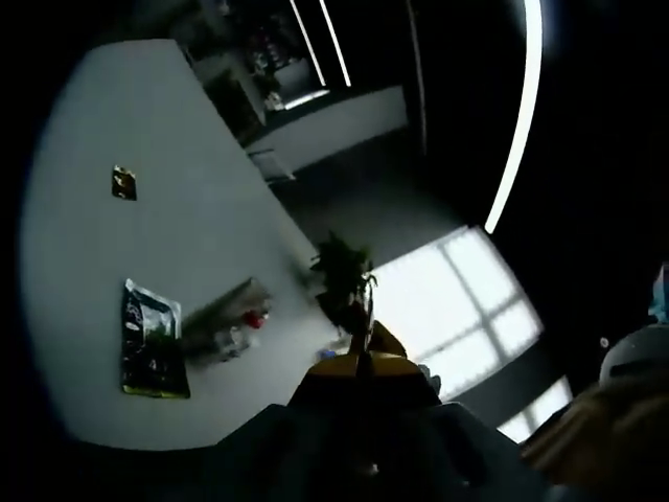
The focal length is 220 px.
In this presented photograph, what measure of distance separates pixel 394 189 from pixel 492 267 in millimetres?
1675

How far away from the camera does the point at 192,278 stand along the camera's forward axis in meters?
0.349

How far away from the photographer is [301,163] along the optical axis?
2.690 meters

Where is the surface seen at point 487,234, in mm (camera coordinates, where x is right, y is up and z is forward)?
(1728, 306, 2543)

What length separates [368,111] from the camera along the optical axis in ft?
7.676

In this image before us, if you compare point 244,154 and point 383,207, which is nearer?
point 244,154

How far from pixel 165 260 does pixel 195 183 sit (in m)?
0.284

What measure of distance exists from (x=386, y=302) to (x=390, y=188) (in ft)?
5.157

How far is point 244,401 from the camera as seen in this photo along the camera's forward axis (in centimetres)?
31.7

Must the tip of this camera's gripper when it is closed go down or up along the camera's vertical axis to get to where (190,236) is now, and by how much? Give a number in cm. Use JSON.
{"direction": "up", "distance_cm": 9.7}

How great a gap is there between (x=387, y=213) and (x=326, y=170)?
48.48 inches

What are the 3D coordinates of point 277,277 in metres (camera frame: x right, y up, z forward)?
(-0.296, -0.074, 0.797)

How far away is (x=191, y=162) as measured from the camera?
0.455 m

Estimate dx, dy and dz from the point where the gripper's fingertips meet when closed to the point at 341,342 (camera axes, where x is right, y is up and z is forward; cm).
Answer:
(-7.8, -40.7, 101.9)

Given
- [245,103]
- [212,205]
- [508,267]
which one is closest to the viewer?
[212,205]

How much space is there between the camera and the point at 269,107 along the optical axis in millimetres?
3357

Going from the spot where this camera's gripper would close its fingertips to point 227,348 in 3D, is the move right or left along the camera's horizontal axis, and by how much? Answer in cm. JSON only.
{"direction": "left", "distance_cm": 17.5}

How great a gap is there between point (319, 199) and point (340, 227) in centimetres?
58.6

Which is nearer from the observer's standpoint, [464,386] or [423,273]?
[464,386]

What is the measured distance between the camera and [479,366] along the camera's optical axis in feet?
6.291

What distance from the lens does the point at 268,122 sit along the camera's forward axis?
7.485 ft

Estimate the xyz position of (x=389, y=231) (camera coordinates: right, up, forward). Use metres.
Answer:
(0.413, 0.328, 2.726)

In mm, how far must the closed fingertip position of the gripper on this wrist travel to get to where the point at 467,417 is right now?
83

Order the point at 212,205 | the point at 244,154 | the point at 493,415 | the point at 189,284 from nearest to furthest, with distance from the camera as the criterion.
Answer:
the point at 189,284
the point at 212,205
the point at 244,154
the point at 493,415

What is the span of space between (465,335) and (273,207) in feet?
7.262

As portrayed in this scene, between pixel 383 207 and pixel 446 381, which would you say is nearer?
pixel 446 381

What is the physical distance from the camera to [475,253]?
8.140ft
